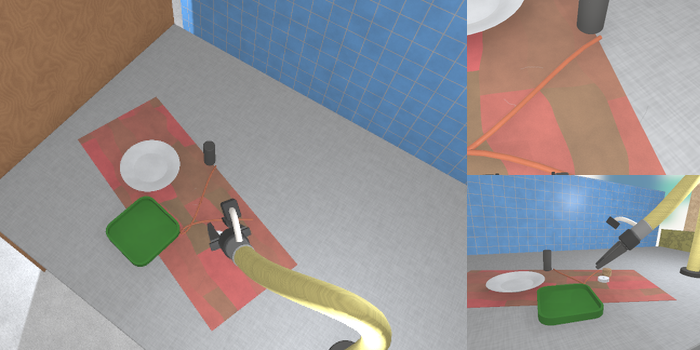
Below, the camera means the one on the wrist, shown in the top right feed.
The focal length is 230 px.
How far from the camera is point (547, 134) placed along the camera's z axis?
7.94 inches

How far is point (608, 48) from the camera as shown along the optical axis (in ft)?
0.91

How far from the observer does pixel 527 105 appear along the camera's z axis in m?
0.22

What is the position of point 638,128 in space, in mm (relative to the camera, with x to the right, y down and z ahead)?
(49, 37, 216)

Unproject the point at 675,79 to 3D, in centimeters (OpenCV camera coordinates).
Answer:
(9.4, -0.7, 25.7)

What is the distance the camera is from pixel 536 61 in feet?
0.82

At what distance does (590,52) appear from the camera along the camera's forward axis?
0.27m

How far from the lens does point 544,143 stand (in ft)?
0.65

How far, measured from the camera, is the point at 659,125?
22.1 centimetres

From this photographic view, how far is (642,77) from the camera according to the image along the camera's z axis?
0.25 m

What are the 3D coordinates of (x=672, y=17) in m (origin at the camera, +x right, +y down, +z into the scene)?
(0.111, -0.088, 0.319)

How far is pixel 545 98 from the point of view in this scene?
0.736ft
